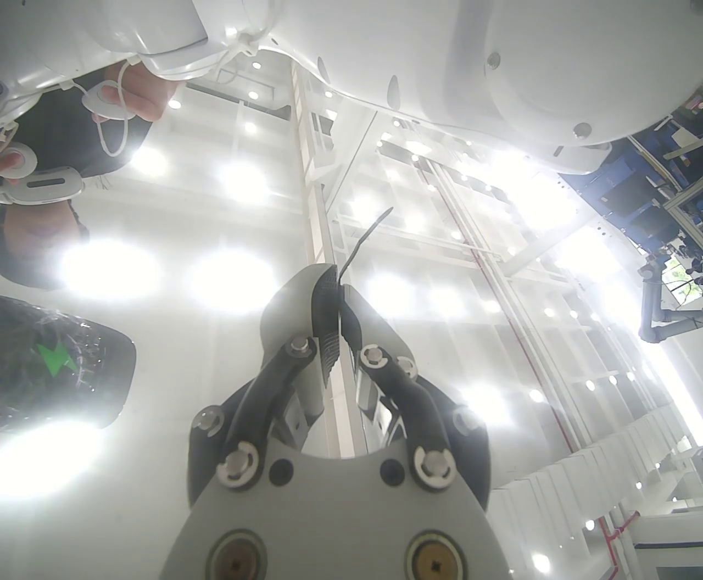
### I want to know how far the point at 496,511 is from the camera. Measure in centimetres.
~218.7 centimetres

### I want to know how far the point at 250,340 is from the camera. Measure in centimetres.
~296.1 centimetres

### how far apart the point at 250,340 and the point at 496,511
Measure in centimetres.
~287.9 centimetres

